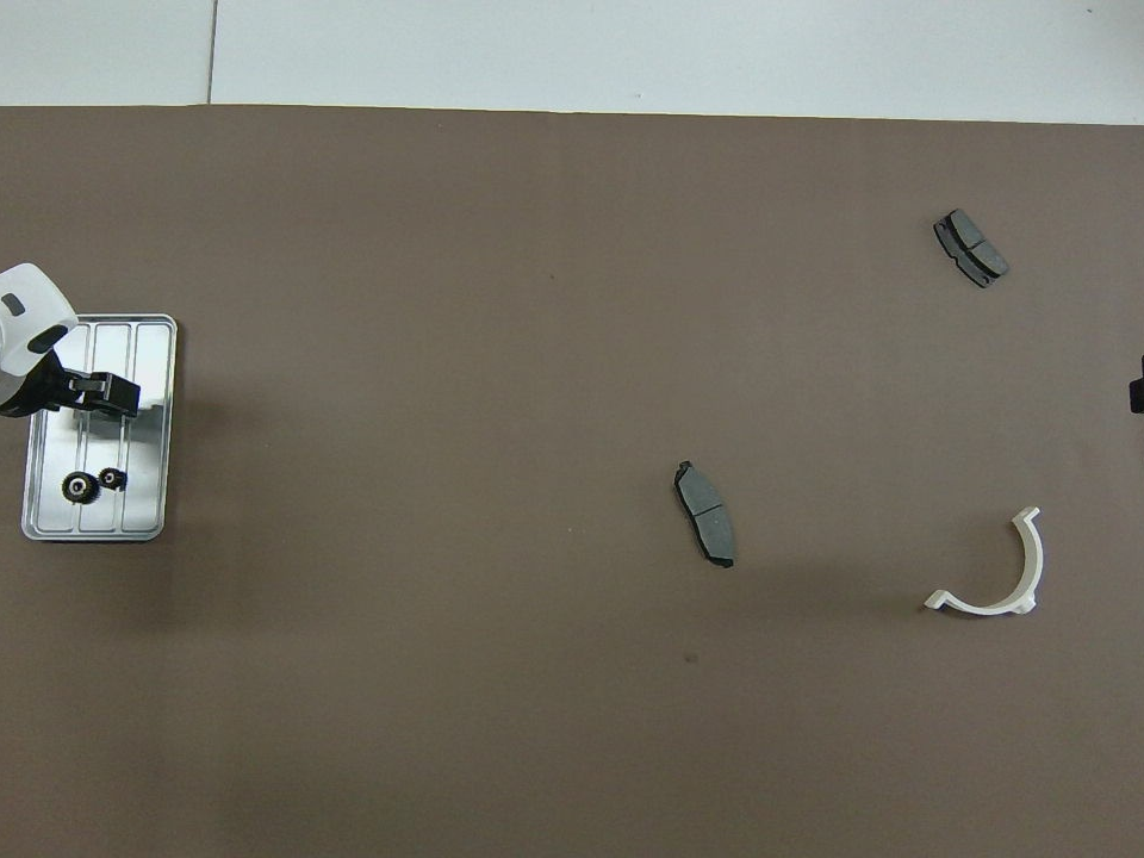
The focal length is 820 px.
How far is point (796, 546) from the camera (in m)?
0.865
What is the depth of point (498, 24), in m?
0.944
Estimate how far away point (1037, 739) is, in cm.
84.5
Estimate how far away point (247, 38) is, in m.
0.940
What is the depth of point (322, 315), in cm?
89.4
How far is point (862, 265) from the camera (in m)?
0.902
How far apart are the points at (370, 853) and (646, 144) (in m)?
0.810
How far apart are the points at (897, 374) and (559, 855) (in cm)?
61.8
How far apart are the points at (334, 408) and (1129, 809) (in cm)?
91.9
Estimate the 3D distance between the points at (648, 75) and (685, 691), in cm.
68.8
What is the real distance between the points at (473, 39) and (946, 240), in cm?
58.2
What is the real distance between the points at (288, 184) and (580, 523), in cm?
50.2
